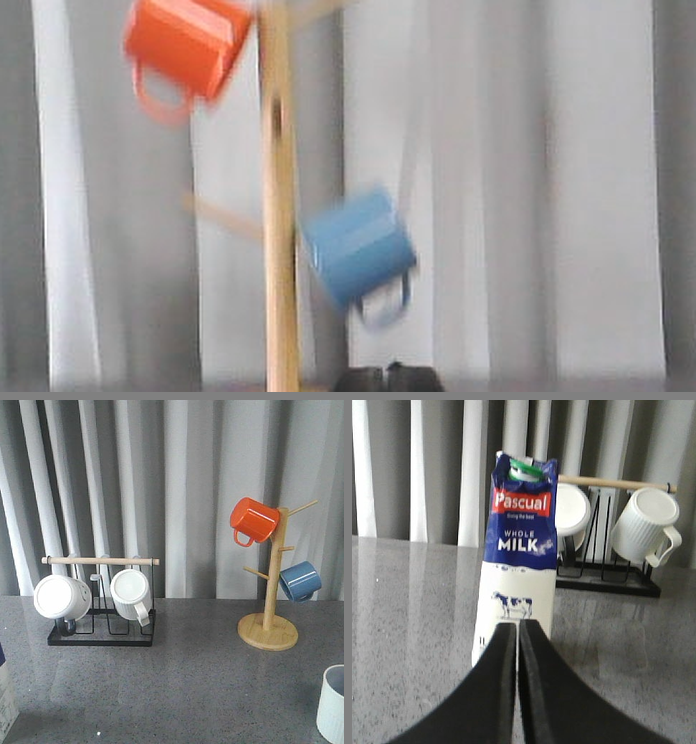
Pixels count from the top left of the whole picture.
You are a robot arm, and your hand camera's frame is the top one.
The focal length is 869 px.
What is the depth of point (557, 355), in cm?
77.4
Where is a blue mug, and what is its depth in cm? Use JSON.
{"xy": [362, 255], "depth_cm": 58.6}
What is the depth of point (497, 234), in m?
0.769
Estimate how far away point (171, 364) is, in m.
0.823
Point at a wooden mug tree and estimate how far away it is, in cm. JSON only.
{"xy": [280, 221], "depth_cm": 60.3}
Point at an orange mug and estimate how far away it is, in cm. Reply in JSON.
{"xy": [185, 34], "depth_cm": 57.7}
